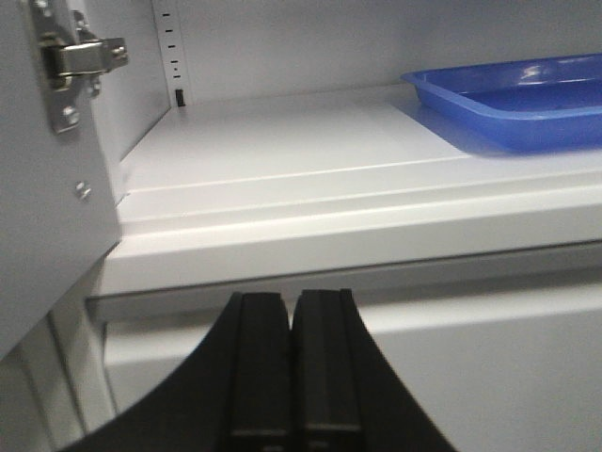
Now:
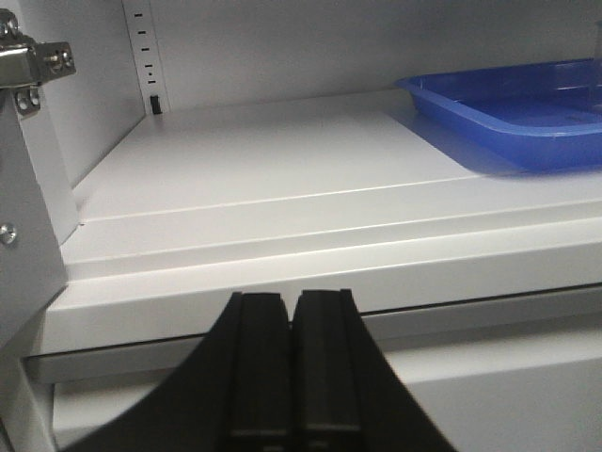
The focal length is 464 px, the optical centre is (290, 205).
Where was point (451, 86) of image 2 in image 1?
[452, 80]
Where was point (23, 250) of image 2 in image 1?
[92, 205]
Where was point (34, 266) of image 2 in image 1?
[98, 219]
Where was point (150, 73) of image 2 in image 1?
[175, 69]
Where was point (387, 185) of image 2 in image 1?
[388, 164]
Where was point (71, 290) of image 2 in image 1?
[125, 243]
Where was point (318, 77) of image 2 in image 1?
[329, 72]
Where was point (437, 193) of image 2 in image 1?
[432, 170]
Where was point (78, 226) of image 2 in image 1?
[124, 196]
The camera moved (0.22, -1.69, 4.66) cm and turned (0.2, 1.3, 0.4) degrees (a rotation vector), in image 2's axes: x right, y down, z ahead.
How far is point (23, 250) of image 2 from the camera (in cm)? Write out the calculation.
Same point in image 1: (92, 205)
Lens distortion: small
Corrected for the turn = (92, 205) rotated by (-0.2, -1.3, -0.4) degrees = (79, 208)
Parallax in x = 79 − 23 = 56 px
Pixels from centre = 79 − 290 = -211 px
Depth = (focal length × move right − pixels from centre × move ahead) ÷ parallax = (464 × 0.22 − (-211) × 4.66) ÷ 56 = (102.08 − (-983.26)) ÷ 56 = 1085.34 ÷ 56 = 19.4 cm
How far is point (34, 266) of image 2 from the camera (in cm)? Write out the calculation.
Same point in image 1: (98, 219)
Lens distortion: small
Corrected for the turn = (98, 219) rotated by (-0.2, -1.3, -0.4) degrees = (86, 222)
Parallax in x = 86 − 34 = 52 px
Pixels from centre = 86 − 290 = -204 px
Depth = (focal length × move right − pixels from centre × move ahead) ÷ parallax = (464 × 0.22 − (-204) × 4.66) ÷ 52 = (102.08 − (-950.64)) ÷ 52 = 1052.72 ÷ 52 = 20.2 cm
